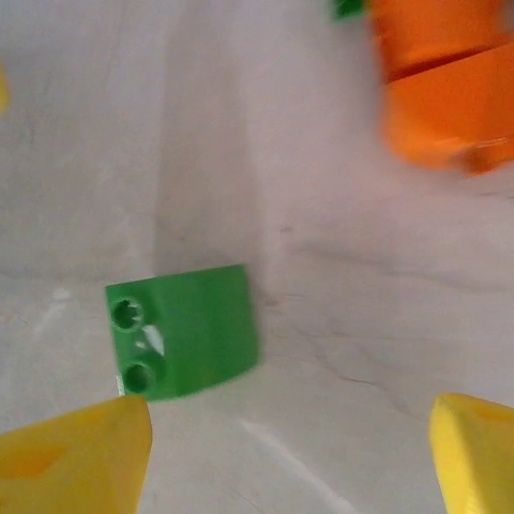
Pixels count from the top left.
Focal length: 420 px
[request] Point to the table, then give the depth in inches. If something is missing from the image, reply 'NOT_FOUND'.
[reply] (395, 277), 4.9 inches
[request] Locate a single green lego with one point. If something is missing from the image, reply 'NOT_FOUND'.
[reply] (182, 332)
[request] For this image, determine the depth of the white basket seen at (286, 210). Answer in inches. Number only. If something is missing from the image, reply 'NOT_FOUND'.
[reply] NOT_FOUND
